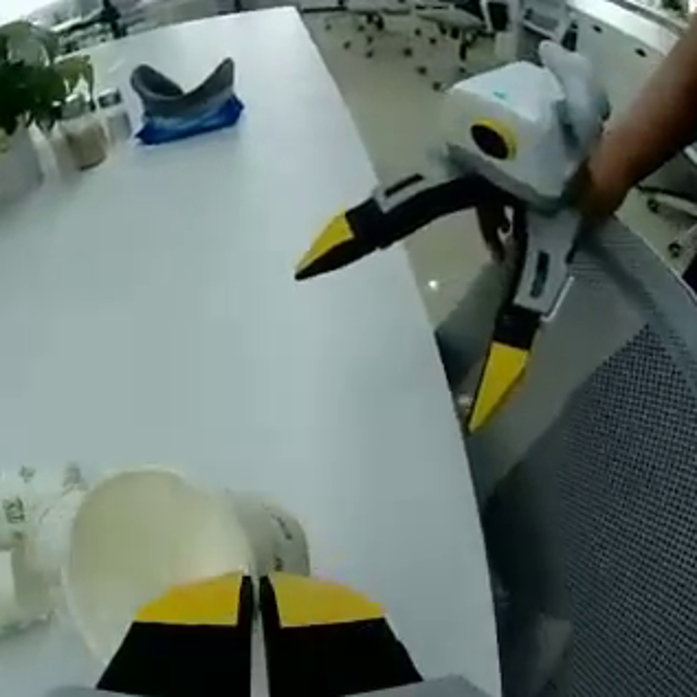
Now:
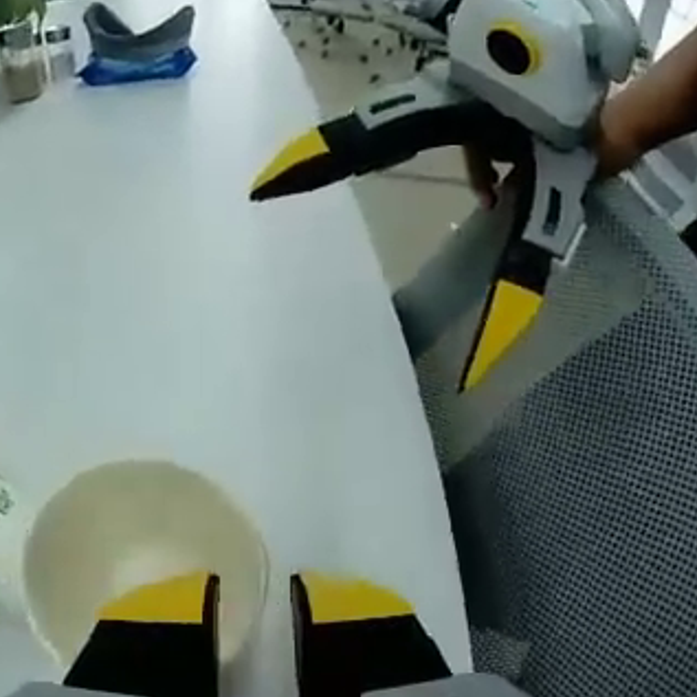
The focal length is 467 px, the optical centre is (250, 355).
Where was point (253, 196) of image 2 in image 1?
[298, 276]
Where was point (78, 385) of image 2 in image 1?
[177, 438]
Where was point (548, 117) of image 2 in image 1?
[531, 190]
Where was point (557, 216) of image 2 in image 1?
[544, 278]
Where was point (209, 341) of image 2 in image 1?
[281, 392]
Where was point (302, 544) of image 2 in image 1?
[357, 561]
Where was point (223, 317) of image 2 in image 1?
[291, 370]
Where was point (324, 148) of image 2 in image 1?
[349, 234]
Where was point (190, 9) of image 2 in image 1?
[229, 61]
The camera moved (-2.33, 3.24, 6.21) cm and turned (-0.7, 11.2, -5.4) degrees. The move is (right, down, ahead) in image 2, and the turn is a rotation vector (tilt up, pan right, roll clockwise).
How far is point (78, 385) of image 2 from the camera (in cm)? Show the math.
Same point in image 1: (177, 438)
Lens distortion: too large to triangulate
Depth by eye ≈ 27.4 cm
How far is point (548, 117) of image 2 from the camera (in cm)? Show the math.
Same point in image 1: (531, 190)
Lens distortion: too large to triangulate
Depth by eye ≈ 16.0 cm
